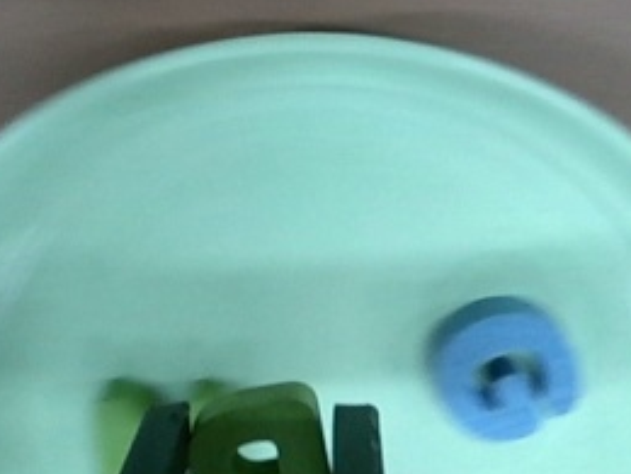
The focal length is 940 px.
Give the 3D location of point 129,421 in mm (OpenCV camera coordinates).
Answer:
(-42, 41, 219)

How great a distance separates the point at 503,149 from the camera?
7.58 inches

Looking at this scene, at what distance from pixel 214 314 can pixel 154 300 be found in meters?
0.014

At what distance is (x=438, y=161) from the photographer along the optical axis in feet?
0.644

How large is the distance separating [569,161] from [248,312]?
7.7cm

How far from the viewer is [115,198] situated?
202 mm

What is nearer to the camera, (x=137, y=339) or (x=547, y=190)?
(x=547, y=190)

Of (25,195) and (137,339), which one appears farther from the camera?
(137,339)

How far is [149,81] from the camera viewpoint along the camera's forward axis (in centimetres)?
17.4

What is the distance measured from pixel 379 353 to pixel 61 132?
8.6 cm

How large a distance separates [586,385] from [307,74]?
0.096 metres

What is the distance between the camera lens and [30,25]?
19.3 centimetres

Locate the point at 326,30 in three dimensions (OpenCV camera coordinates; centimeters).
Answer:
(0.2, -4.3, 19.1)

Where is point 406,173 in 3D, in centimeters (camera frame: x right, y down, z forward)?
(1.9, -1.4, 19.8)

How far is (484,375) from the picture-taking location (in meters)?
0.212

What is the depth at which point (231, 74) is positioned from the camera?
0.180 meters

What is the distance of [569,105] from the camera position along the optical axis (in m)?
0.173

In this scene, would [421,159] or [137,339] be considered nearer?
[421,159]

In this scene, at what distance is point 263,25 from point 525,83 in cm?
5.6

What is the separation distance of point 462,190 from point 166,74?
0.067 metres

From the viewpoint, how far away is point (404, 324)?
0.213 meters
